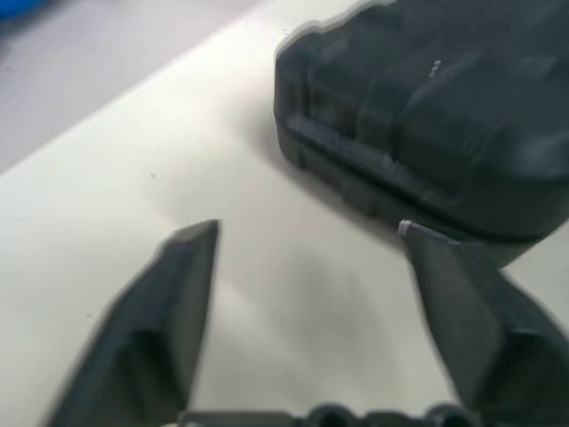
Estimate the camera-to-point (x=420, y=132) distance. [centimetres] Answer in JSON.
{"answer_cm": 12.5}
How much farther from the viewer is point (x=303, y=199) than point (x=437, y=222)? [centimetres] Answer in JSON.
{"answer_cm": 4.0}
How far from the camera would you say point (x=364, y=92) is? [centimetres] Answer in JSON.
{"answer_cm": 13.9}
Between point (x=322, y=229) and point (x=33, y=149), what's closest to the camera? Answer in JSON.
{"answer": "point (x=322, y=229)"}
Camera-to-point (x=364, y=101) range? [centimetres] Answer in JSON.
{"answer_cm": 13.8}
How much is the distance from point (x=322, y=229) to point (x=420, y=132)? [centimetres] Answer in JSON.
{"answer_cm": 6.2}
